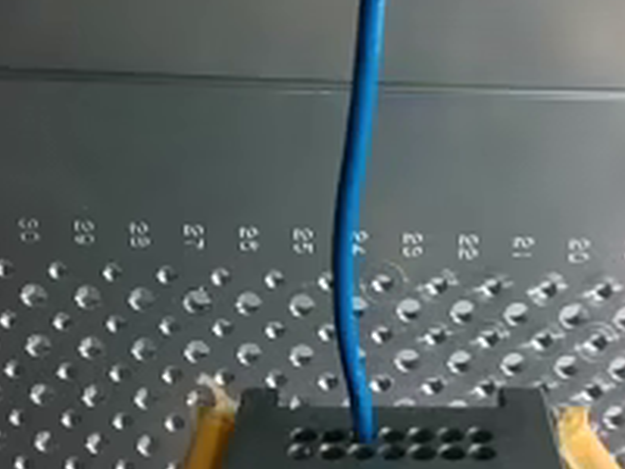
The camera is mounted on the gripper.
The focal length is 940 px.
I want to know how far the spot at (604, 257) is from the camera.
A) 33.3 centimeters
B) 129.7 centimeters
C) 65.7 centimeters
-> A)
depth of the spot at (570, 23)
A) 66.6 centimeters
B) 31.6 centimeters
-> B)
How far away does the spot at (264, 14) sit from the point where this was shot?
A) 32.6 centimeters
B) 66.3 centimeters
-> A)
